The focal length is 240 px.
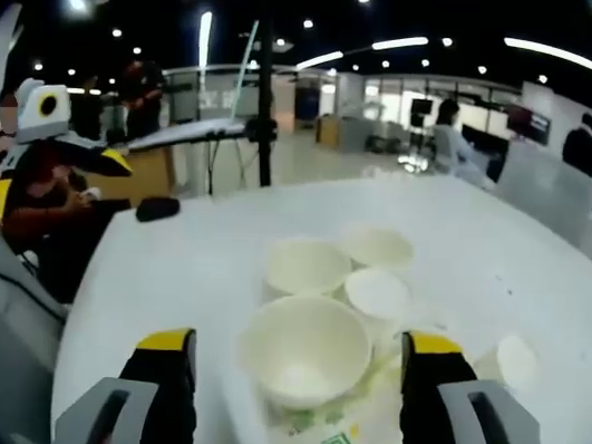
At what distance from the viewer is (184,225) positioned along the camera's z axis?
39.0 centimetres

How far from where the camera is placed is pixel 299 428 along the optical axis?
9.2 centimetres

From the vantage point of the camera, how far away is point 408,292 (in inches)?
6.20

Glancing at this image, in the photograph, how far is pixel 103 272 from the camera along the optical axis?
256 millimetres

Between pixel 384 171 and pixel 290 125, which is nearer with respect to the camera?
pixel 384 171

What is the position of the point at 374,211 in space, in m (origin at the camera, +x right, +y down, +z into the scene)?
(0.161, -0.022, 0.471)

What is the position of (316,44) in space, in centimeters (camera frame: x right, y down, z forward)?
(45.0, -404.0, 424.4)

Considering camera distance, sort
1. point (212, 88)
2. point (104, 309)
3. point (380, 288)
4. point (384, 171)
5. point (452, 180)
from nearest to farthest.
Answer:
point (380, 288) < point (104, 309) < point (452, 180) < point (384, 171) < point (212, 88)

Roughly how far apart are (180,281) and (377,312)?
234 mm

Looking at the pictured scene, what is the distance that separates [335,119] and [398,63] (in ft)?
7.724

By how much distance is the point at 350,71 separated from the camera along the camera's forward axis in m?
4.907

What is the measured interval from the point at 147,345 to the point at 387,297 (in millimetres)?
145

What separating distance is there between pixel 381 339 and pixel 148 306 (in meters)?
0.241

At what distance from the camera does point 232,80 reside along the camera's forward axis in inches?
192.42

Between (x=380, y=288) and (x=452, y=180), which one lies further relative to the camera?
(x=452, y=180)

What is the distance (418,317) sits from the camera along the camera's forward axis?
0.737 feet

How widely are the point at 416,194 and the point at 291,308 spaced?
0.596 m

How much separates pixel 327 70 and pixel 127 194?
5.311 metres

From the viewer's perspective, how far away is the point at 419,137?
4381mm

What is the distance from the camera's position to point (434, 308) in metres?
0.234

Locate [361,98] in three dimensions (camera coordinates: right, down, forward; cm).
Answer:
(158.6, -299.7, 503.4)

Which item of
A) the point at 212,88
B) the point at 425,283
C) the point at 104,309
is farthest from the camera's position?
the point at 212,88

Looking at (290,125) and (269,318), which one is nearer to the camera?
(269,318)
